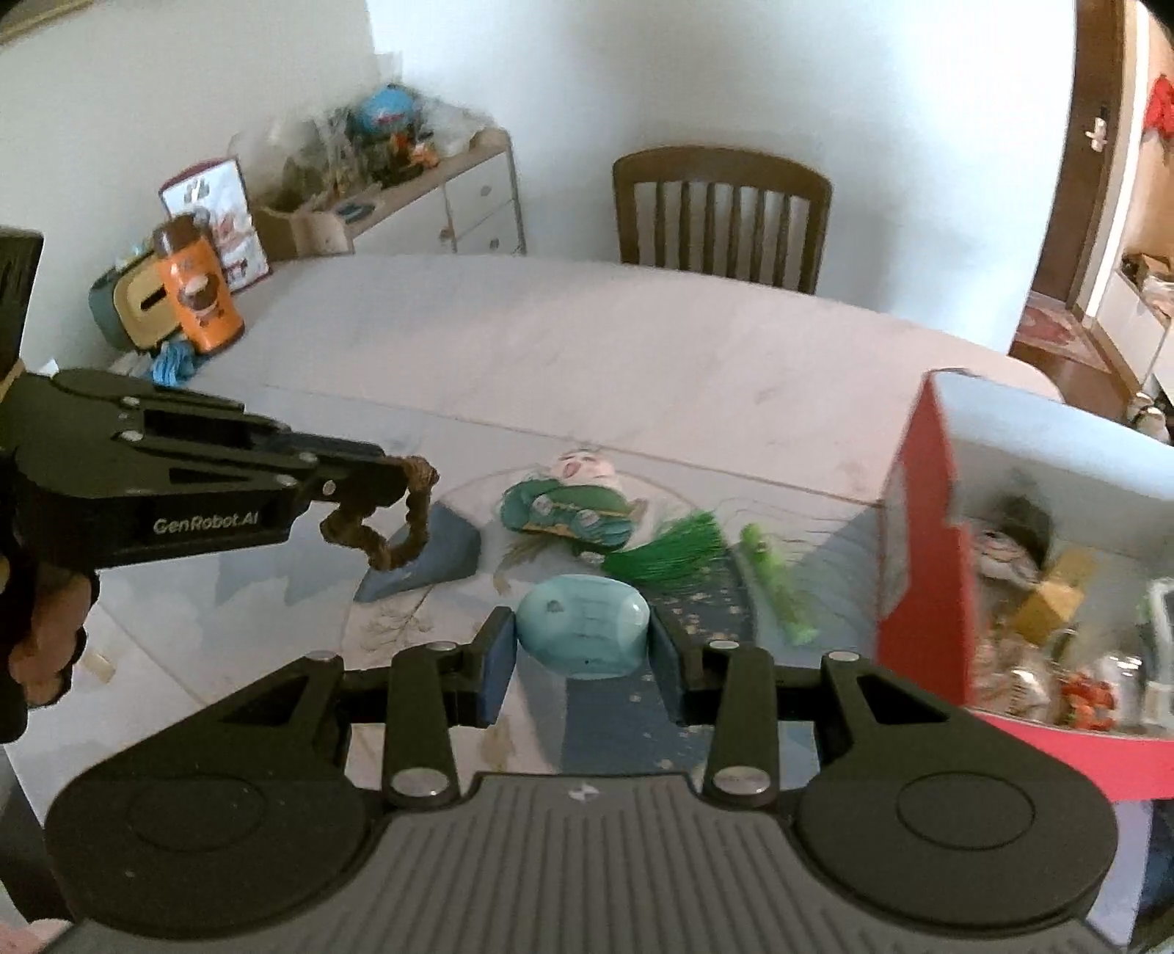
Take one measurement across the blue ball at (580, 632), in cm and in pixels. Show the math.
Real size: about 2.8 cm
Edges: (576, 680), (586, 574)
Size in pixels = sqrt((586 - 576)^2 + (680 - 574)^2) = 106 px
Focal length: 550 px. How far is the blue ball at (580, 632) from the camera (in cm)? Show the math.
Distance = focal length * real size / size in pixels = 550 * 2.8 / 106 = 14.5 cm
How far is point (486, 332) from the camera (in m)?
0.539
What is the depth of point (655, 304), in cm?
54.7
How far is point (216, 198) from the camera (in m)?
0.627
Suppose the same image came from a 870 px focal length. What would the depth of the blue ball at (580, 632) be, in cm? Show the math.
Distance = focal length * real size / size in pixels = 870 * 2.8 / 106 = 23.0 cm
